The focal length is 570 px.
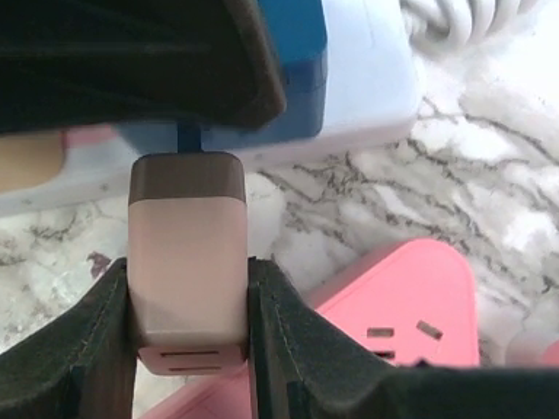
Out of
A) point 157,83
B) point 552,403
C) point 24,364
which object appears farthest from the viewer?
point 157,83

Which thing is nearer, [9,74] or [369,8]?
[9,74]

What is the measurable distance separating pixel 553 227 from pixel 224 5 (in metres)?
0.156

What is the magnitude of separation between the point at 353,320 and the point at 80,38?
112 millimetres

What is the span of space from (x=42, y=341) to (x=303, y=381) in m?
0.044

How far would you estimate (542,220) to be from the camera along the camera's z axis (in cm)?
20.1

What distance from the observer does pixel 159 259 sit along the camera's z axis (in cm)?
11.8

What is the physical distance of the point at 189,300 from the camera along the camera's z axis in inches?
4.56

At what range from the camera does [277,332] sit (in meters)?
0.097

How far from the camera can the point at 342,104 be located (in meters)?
0.180

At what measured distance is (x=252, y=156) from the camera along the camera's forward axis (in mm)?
200

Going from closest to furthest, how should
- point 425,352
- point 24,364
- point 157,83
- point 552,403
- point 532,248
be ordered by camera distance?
1. point 552,403
2. point 24,364
3. point 157,83
4. point 425,352
5. point 532,248

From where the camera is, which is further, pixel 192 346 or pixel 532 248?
pixel 532 248

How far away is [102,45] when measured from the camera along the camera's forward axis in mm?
86

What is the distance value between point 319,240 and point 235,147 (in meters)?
0.060

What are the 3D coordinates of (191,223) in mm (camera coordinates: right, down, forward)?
(-19, 3, 121)

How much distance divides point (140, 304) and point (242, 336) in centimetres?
2.2

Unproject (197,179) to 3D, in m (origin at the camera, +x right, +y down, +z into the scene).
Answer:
(-0.018, -0.007, 0.124)

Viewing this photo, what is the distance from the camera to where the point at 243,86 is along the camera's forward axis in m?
0.111

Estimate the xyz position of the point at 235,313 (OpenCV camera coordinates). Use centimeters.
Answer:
(-0.9, 2.1, 11.6)

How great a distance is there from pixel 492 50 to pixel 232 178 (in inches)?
5.22

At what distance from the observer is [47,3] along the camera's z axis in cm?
8.0

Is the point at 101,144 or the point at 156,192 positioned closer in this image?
the point at 156,192
